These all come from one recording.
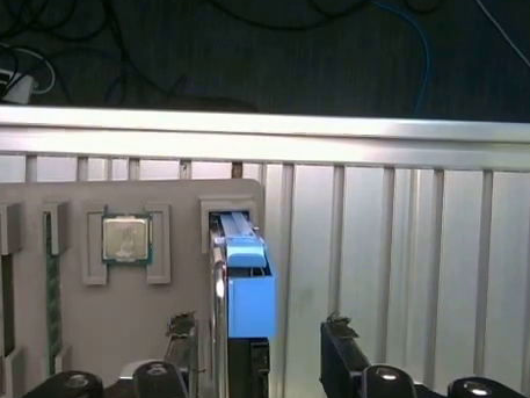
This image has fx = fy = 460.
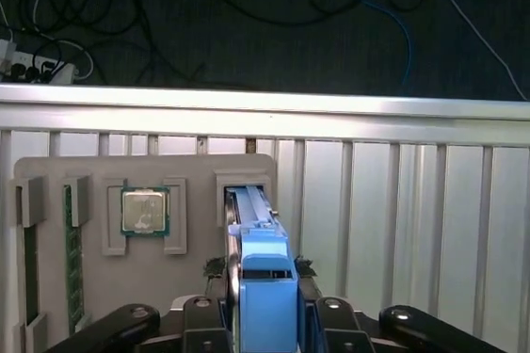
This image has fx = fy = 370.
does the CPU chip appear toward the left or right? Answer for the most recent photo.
left
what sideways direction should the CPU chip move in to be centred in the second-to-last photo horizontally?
right
